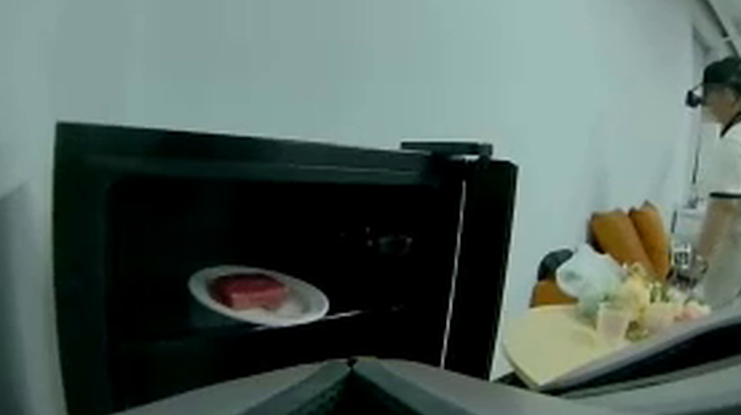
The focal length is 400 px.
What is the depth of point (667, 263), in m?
1.95
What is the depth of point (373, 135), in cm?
112.3
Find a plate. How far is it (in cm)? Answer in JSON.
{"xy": [303, 303], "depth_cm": 38.3}
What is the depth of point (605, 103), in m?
1.89
